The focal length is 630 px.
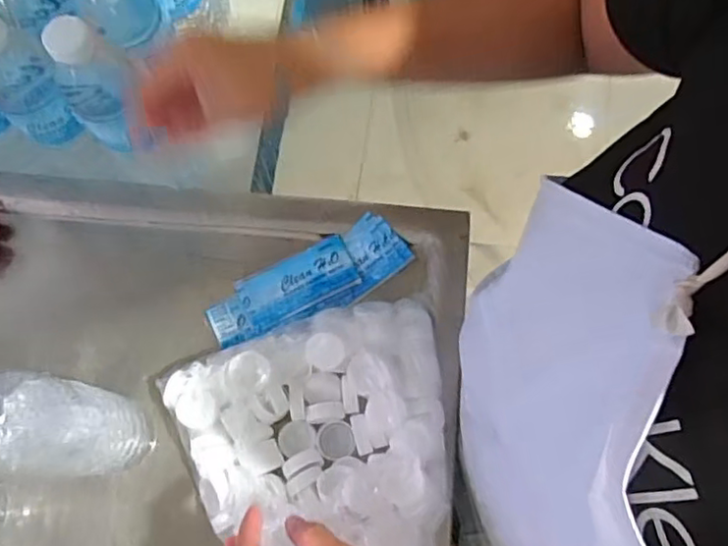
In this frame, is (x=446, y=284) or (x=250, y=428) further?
(x=446, y=284)

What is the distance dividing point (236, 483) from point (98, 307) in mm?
204

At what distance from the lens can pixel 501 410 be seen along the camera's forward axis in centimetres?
35.2

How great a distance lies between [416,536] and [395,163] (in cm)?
103.2

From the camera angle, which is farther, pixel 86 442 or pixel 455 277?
pixel 455 277

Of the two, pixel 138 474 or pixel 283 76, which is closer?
pixel 283 76

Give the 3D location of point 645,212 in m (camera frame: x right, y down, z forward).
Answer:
(0.123, -0.026, 0.270)

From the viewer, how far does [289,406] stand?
1.627 ft

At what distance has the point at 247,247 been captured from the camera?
558 millimetres

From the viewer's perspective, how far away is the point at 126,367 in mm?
541

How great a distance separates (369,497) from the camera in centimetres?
44.3

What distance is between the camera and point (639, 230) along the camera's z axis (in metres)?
0.266

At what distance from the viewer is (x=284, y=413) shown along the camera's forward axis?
49.7 cm

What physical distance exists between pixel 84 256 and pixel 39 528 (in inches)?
9.38

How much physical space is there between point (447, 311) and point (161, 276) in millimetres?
254

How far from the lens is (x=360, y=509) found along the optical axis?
0.443m

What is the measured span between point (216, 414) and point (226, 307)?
0.093 metres

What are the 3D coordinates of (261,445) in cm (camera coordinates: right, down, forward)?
(-7.9, 13.4, 48.8)

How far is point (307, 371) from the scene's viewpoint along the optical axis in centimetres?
49.2

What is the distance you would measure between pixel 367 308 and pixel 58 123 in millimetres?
283

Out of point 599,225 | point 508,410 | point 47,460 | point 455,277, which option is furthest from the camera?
point 455,277

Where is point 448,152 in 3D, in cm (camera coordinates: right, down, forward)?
(18.8, -26.5, 139.1)

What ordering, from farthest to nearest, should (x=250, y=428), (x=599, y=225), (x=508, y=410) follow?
(x=250, y=428) → (x=508, y=410) → (x=599, y=225)
